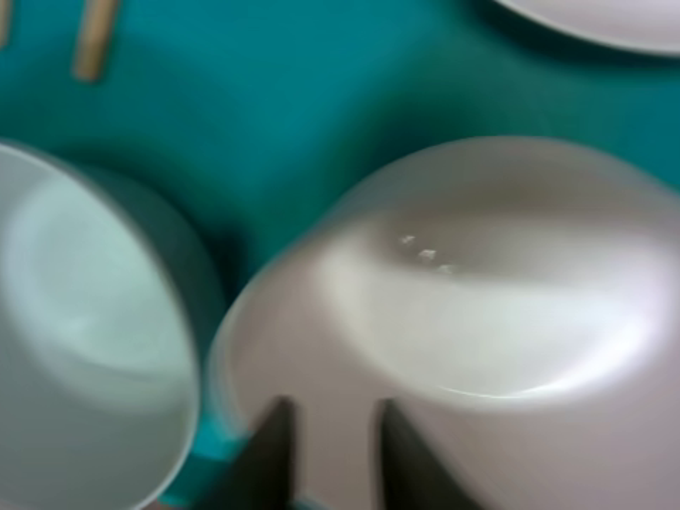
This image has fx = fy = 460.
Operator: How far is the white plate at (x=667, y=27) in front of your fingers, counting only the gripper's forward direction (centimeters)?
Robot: 4.9 cm or so.
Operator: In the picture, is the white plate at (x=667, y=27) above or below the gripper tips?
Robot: The white plate at (x=667, y=27) appears above the gripper tips in the picture.
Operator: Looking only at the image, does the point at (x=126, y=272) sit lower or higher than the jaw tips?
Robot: The point at (x=126, y=272) is higher in the image.
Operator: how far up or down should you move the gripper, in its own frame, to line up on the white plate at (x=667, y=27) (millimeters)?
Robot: It's 75 mm up.
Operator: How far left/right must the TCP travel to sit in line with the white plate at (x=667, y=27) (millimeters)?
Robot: Approximately 79 mm to the right.
